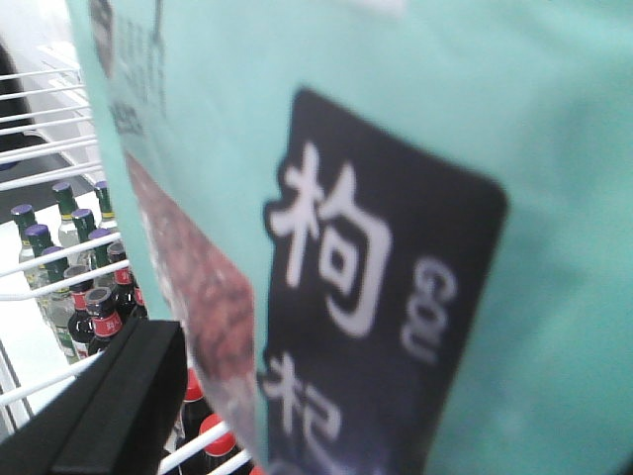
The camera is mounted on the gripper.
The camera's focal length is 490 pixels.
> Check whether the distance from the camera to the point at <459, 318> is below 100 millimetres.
yes
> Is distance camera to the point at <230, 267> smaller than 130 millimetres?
yes
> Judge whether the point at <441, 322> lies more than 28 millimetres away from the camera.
yes
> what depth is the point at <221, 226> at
Estimated at 97 millimetres.
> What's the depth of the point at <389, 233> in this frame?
It's roughly 63 millimetres from the lens.
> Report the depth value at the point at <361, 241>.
Depth: 66 millimetres.
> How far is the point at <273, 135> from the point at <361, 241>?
It's about 24 millimetres.
